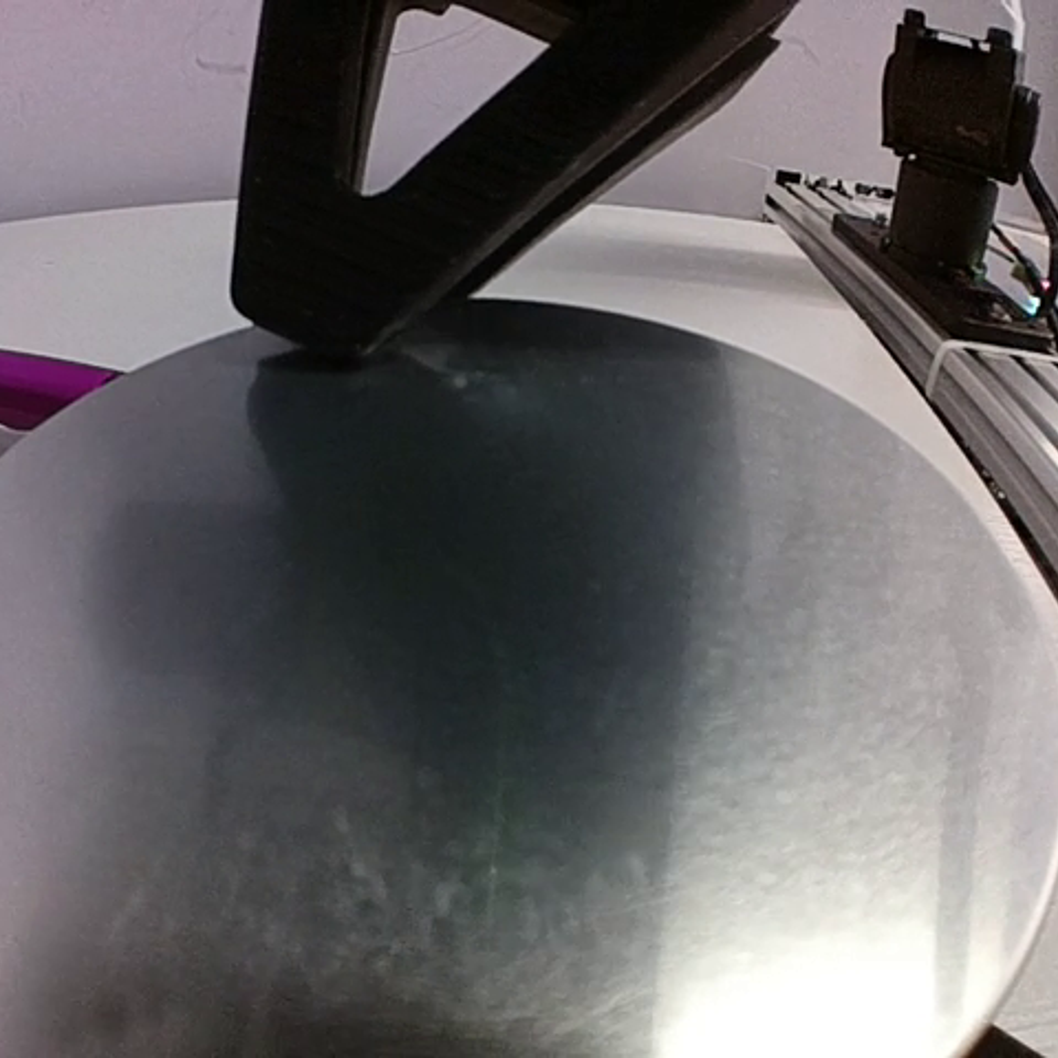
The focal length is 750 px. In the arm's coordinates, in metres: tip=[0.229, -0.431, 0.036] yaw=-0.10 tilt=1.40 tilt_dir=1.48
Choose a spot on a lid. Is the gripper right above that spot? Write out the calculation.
Lid: at (468, 730)
Where the gripper would land: (442, 902)
Gap right in the picture: about 0.003 m
Gap up in the picture: about -0.015 m (measured in the arm's xy plane; from this camera angle, the point appears above the landing spot)
Picture right, in the arm's axes = (cos(yaw), sin(yaw)) = (cos(-0.10), sin(-0.10)) = (0.995, -0.100)
Picture up, in the arm's axes = (-sin(yaw), cos(yaw)) = (0.100, 0.995)
Move = gap right * picture right + gap up * picture up = 0.003 * (0.995, -0.100) + (-0.015) * (0.100, 0.995) = (0.001, -0.015) m
Goal = tip + move = (0.229, -0.431) + (0.001, -0.015) = (0.230, -0.446) m
Length of the move = sqrt(0.001^2 + (-0.015)^2) = 0.015 m
Lined up (within 0.02 m)? 0.015 < 0.02, so yes
